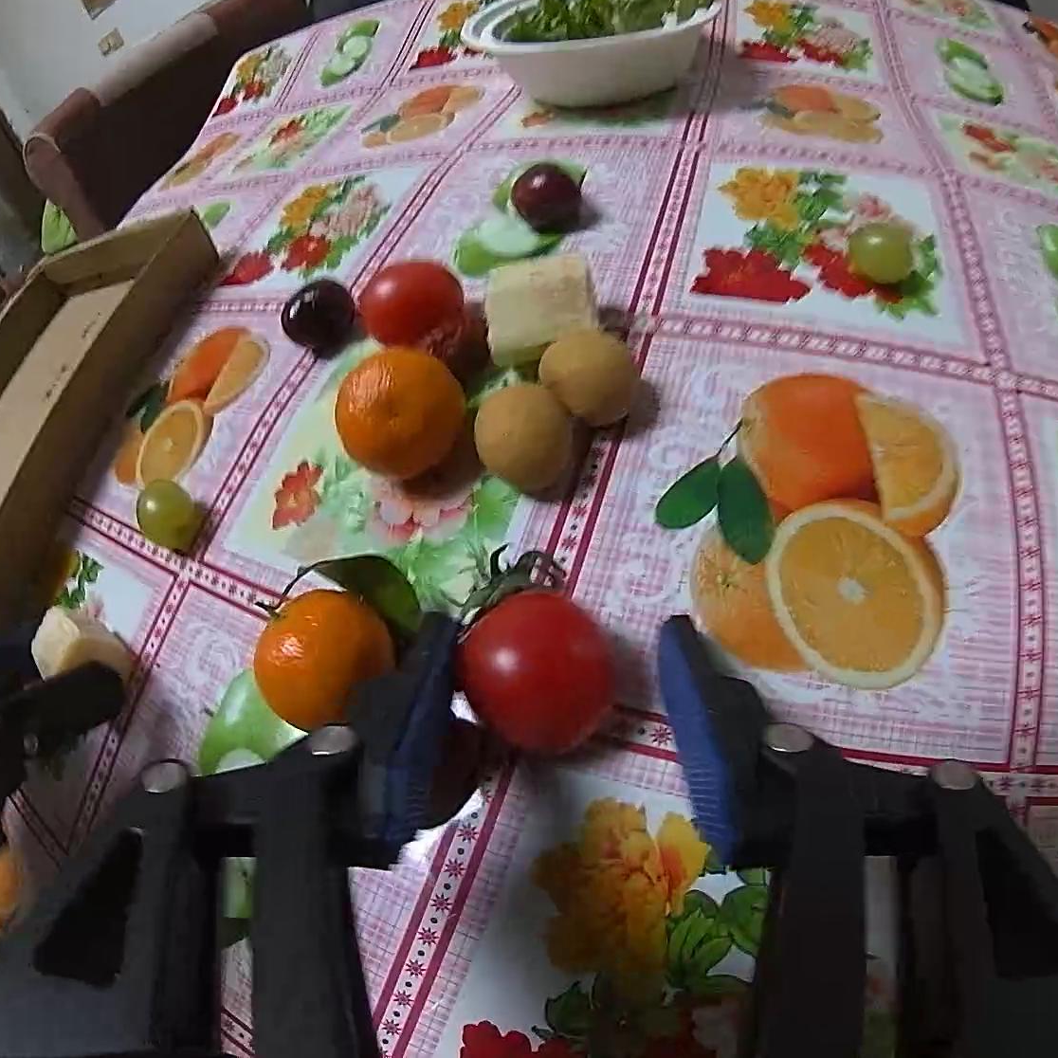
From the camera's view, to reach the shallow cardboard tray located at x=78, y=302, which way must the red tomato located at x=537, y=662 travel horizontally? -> Left.
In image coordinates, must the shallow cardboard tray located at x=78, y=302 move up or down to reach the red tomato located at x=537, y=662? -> Down.
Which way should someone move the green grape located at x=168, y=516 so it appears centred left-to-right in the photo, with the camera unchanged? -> Right.
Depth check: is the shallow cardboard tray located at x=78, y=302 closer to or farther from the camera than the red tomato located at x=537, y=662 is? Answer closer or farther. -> Farther.
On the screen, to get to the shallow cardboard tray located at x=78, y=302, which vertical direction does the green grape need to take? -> Up.
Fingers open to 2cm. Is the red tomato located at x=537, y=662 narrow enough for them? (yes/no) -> No.
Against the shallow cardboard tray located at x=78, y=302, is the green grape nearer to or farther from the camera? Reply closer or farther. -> Closer.
